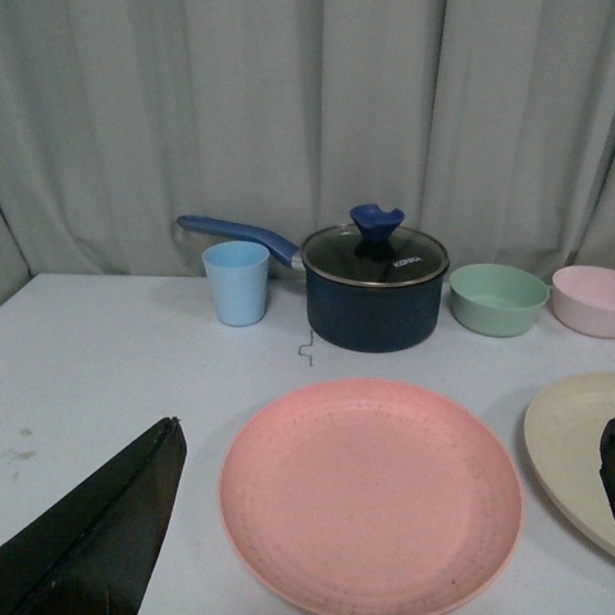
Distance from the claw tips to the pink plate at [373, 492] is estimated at 13.1 in.
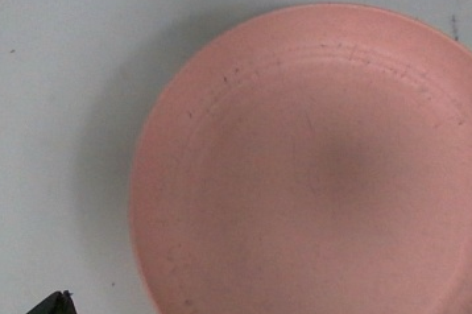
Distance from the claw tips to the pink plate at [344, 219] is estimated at 7.9 in.
